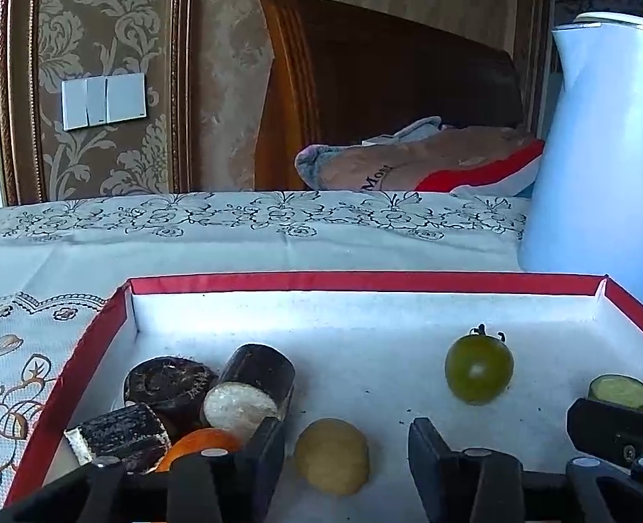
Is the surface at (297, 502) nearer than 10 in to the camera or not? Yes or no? Yes.
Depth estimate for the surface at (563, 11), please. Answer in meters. The distance from the camera to the surface at (563, 11) is 3.007 m.
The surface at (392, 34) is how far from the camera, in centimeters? In this image, the depth of the surface at (392, 34) is roughly 145.8 cm.
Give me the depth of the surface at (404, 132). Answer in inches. From the lens, the surface at (404, 132) is about 57.9 in away.
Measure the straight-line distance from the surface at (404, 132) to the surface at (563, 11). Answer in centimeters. The direct distance between the surface at (404, 132) and the surface at (563, 11) works out to 259.9 cm.
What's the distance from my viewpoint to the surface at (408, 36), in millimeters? The surface at (408, 36) has a depth from the camera of 1530 mm.
